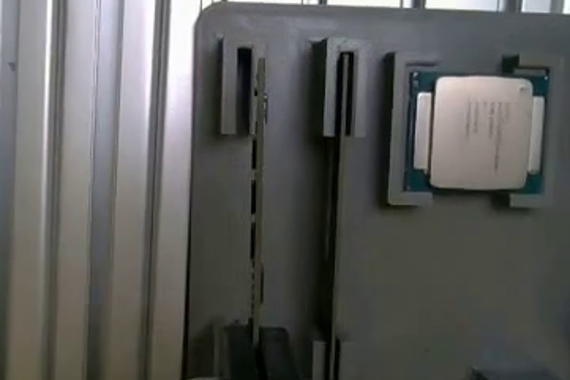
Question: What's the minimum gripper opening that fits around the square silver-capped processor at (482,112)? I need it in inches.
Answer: 1.5 in

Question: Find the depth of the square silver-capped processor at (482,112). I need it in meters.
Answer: 0.229 m

